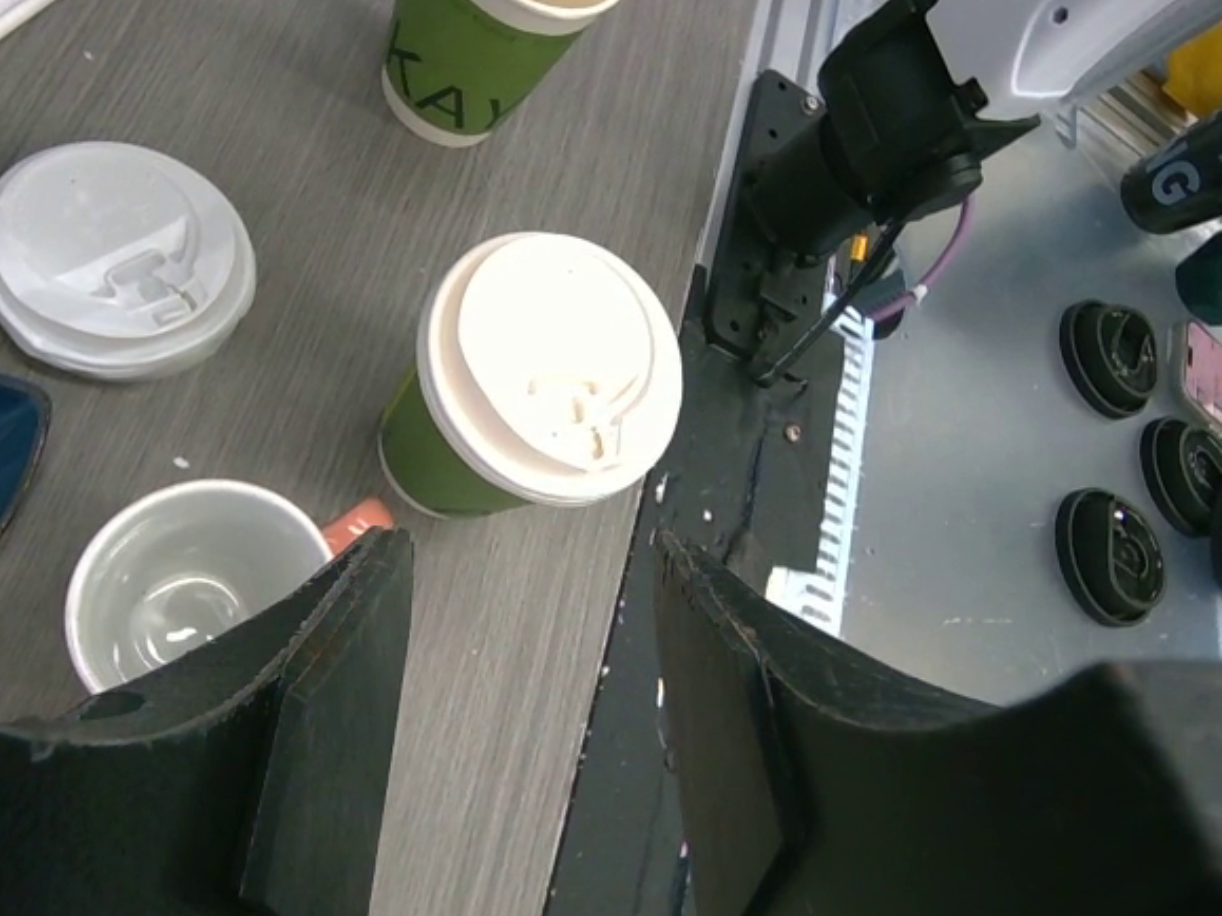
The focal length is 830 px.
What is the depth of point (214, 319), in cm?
29.8
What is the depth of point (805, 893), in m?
0.070
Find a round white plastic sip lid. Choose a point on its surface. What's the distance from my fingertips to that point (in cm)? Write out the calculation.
Where the fingertips would meet: at (529, 547), depth: about 14.9 cm
Round white plastic sip lid: at (112, 256), depth: about 28.7 cm
Ahead = object depth - fingertip depth = 28.7 - 14.9 = 13.8 cm
Right of the fingertips: about -14.9 cm
Down from the fingertips: about -8.4 cm
Total distance = sqrt(ahead^2 + right^2 + down^2) = sqrt(13.8^2 + (-14.9)^2 + (-8.4)^2) = 22.0 cm
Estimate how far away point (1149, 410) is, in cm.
61.1
